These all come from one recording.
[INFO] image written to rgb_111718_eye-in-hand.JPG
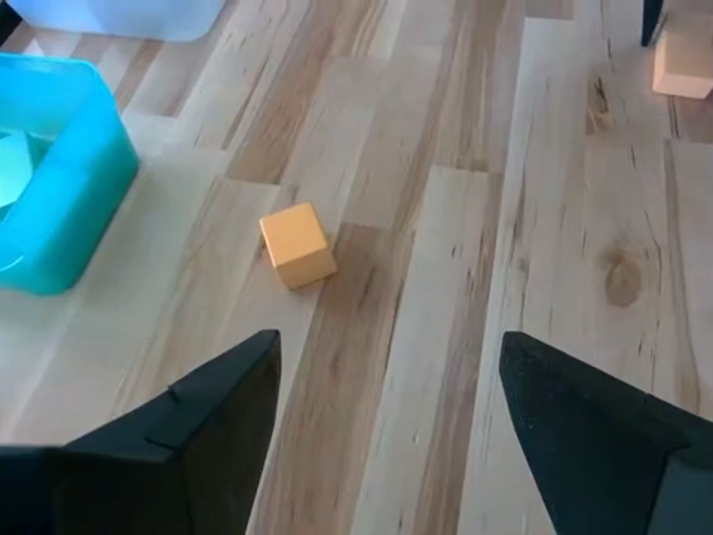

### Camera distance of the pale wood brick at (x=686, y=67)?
29.1 cm.

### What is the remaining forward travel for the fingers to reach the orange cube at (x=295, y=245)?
13.6 cm.

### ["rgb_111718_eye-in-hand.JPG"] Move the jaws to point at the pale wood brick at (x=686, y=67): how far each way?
Right 19.2 cm / up 7.4 cm.

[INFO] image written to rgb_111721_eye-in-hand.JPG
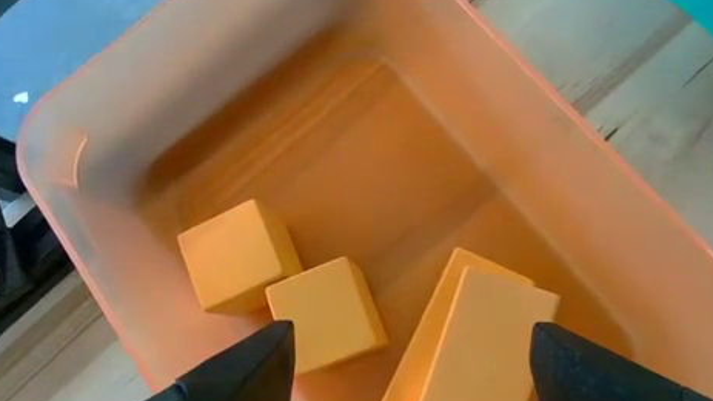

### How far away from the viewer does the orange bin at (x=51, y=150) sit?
15.6 cm.

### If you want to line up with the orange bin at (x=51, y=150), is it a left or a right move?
Left.

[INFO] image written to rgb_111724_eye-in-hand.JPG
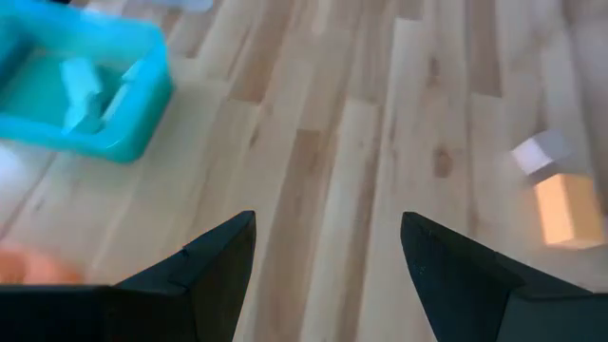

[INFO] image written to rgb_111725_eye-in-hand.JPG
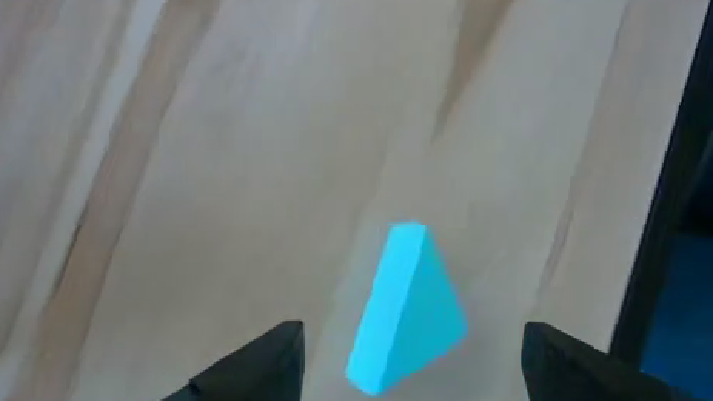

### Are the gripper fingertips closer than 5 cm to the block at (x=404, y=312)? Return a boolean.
False

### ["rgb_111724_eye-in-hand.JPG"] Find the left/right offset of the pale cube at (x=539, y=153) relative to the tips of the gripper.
Right 21.1 cm.

